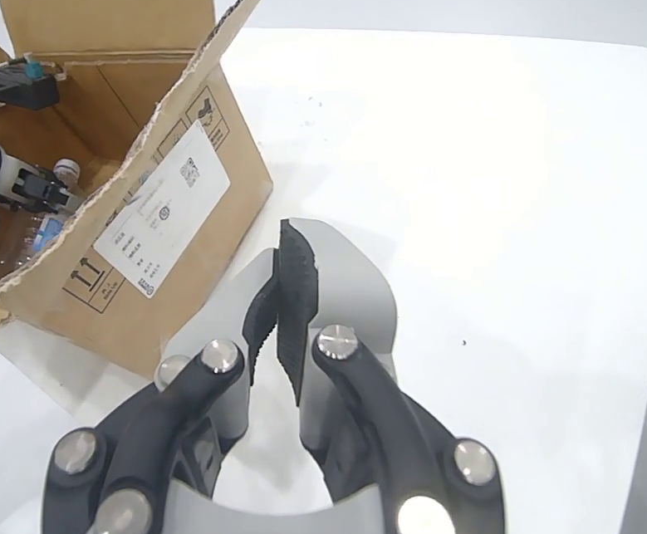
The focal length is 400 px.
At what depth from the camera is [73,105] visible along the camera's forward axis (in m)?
0.410

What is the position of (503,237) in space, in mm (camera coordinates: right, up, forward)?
(152, 25, 350)

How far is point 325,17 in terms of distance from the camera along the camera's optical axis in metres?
1.711

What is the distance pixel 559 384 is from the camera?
288 millimetres

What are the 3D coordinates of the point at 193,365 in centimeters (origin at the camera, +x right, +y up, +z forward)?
(-2.7, -2.1, 8.2)

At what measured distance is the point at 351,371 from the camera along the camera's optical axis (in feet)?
0.266

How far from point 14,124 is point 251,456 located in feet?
1.419

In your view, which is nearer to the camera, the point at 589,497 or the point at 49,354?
the point at 589,497

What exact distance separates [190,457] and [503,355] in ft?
0.924

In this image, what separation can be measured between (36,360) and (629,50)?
0.707 metres

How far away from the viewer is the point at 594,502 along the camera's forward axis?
0.251 m

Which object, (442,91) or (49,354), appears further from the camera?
(442,91)

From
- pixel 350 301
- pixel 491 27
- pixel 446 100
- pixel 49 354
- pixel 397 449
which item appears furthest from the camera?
pixel 491 27

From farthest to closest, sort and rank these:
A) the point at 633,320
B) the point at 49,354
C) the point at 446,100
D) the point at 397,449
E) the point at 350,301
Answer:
1. the point at 446,100
2. the point at 49,354
3. the point at 633,320
4. the point at 350,301
5. the point at 397,449

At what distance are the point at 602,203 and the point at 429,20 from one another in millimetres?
1531

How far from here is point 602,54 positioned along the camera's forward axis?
0.425 m

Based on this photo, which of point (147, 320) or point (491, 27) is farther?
point (491, 27)

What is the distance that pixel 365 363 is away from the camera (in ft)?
0.273

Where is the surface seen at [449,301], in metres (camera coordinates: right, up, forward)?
(0.101, -0.028, 0.334)

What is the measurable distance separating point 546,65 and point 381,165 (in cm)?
21.7

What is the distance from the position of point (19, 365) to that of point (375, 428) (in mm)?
455

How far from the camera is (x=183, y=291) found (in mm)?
321

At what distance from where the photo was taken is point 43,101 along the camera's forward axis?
36.0 centimetres
